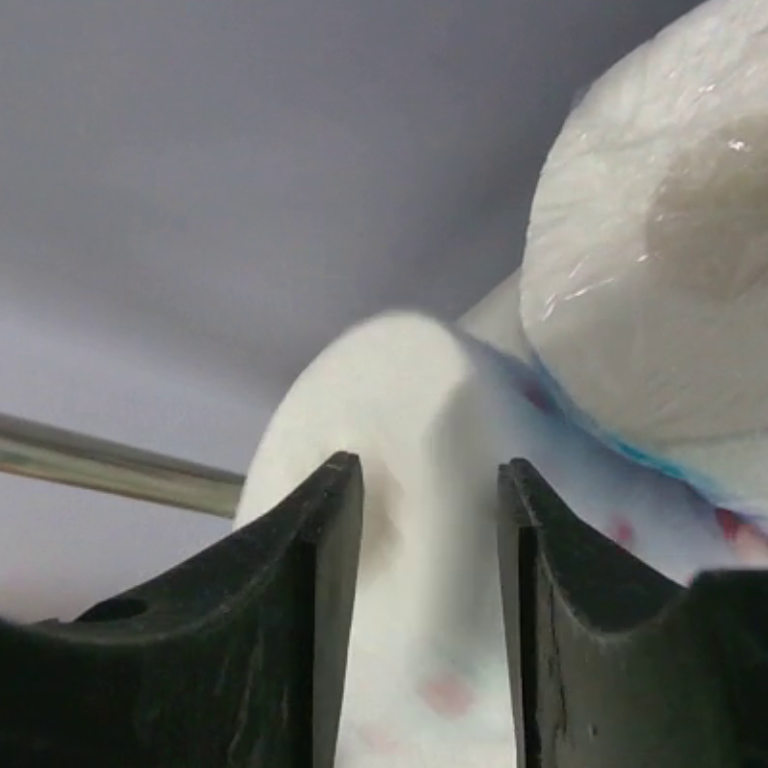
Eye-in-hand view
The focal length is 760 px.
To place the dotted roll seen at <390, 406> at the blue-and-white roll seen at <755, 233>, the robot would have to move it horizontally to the right in the image.
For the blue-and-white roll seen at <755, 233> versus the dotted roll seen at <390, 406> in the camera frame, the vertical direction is up.
